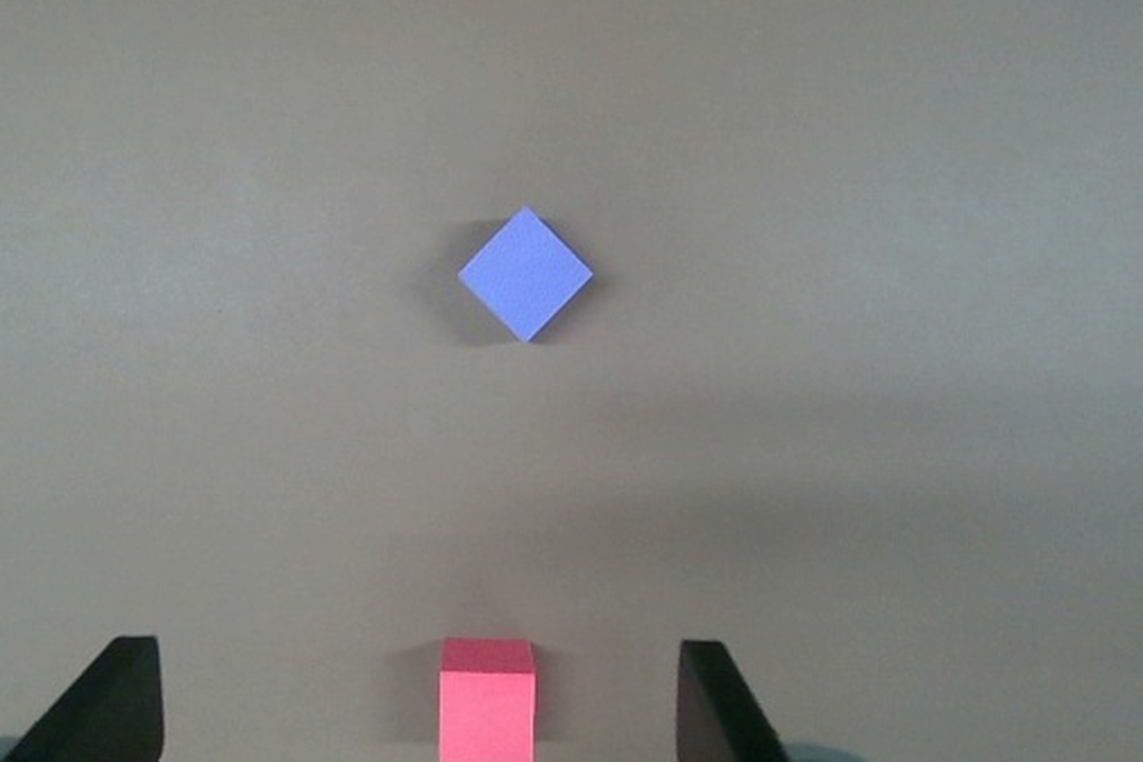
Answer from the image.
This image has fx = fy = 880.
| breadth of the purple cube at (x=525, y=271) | 6.0 centimeters |
